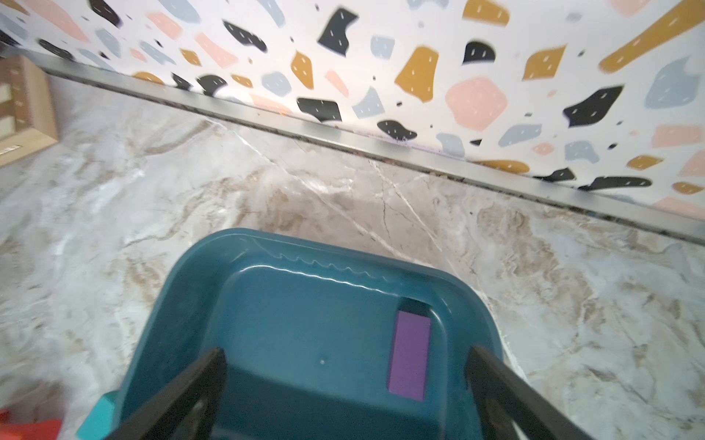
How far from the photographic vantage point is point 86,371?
0.736ft

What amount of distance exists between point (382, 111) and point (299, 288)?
0.672ft

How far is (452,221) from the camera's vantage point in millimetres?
266

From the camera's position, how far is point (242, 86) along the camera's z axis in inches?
12.43

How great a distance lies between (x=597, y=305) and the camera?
23.7 centimetres

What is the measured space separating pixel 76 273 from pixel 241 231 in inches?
8.14

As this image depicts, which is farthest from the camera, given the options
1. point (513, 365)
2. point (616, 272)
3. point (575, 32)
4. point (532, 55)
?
point (616, 272)

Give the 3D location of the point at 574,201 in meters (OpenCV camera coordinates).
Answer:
(0.265, -0.018, 0.287)

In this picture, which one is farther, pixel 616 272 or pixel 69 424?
pixel 616 272

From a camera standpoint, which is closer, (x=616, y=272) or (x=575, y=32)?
(x=575, y=32)

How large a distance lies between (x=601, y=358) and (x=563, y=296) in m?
0.053

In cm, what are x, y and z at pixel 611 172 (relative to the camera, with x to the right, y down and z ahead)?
(28.3, -4.6, 26.4)

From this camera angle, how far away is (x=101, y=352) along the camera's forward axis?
0.229 metres

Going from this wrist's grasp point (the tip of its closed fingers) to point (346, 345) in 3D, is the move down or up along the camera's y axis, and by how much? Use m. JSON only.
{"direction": "down", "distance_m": 0.058}

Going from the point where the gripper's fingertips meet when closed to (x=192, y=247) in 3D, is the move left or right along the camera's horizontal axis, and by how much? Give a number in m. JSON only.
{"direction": "left", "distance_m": 0.121}

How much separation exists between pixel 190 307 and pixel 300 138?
0.681 feet

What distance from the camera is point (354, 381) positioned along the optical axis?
0.711 ft

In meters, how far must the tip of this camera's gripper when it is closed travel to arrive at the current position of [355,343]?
0.143

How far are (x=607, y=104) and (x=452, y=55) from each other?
0.445 feet

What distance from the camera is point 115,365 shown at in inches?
8.90

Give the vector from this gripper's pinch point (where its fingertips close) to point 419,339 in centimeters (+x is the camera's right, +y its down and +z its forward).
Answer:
(6.1, 4.6, 11.7)

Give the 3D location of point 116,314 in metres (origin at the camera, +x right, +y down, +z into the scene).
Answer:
(-0.225, 0.087, 0.240)

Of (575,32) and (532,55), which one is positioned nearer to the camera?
(575,32)

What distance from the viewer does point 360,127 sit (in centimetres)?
31.9

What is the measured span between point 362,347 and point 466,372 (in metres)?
0.143

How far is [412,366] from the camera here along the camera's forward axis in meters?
0.205

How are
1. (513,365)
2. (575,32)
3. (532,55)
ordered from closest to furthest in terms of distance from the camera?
(575,32) → (532,55) → (513,365)
